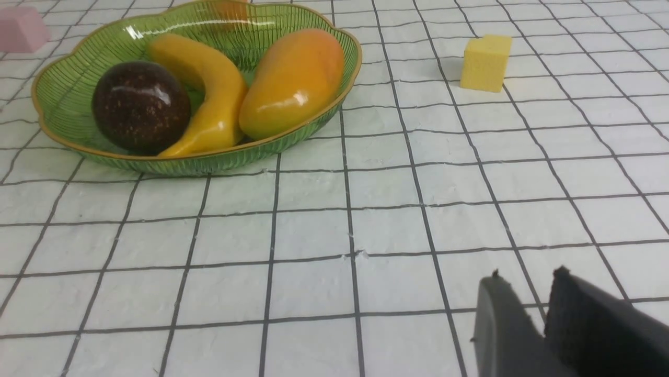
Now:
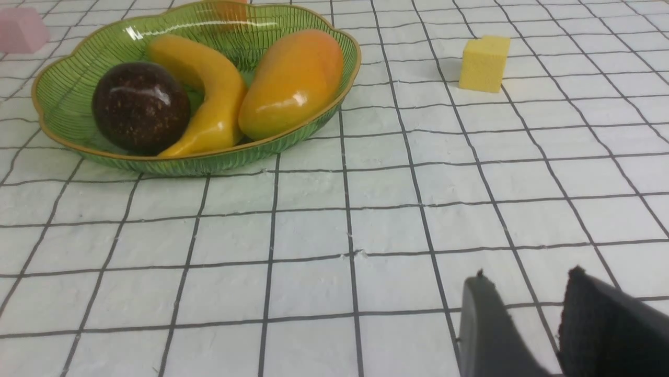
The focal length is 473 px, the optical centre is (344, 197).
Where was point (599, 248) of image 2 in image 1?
[601, 248]
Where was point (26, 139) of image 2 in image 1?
[27, 139]
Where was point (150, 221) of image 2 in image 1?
[150, 221]
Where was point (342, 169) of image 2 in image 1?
[343, 169]
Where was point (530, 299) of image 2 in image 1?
[532, 300]
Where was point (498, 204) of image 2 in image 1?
[500, 204]
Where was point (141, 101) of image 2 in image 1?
[141, 100]
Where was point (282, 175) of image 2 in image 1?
[283, 175]
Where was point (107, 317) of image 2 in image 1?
[108, 318]
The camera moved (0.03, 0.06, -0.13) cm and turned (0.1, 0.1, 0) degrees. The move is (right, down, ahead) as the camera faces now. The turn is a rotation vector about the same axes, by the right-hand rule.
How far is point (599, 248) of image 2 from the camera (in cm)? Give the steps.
Same point in image 1: (601, 248)
Lens distortion: small
Corrected for the turn = (601, 248) rotated by (-0.1, -0.1, 0) degrees = (600, 249)
Shift in x = 600 - 599 = 1 px, too small to triangulate
Estimated depth ~ 27.8 cm
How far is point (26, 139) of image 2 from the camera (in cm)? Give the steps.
Same point in image 1: (27, 139)
Lens distortion: small
Corrected for the turn = (27, 139) rotated by (-0.1, -0.1, 0) degrees = (26, 140)
Shift in y = 140 - 139 = 1 px, too small to triangulate
Estimated depth ~ 37.6 cm
